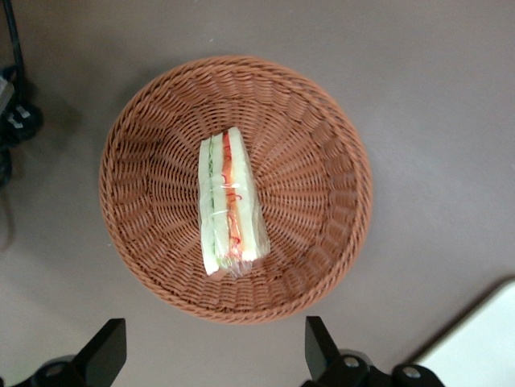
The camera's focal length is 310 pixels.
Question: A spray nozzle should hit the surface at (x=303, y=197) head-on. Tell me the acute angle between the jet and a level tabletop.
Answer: Roughly 81 deg.

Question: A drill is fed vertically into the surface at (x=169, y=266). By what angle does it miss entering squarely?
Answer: Roughly 49 deg.

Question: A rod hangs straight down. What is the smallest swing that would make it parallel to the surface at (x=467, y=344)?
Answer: Roughly 85 deg.

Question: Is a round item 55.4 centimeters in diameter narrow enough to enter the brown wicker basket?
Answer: No.

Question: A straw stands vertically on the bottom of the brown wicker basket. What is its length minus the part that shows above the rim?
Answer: Roughly 4.3 centimeters.

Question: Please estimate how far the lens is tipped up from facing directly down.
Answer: Roughly 13 deg.

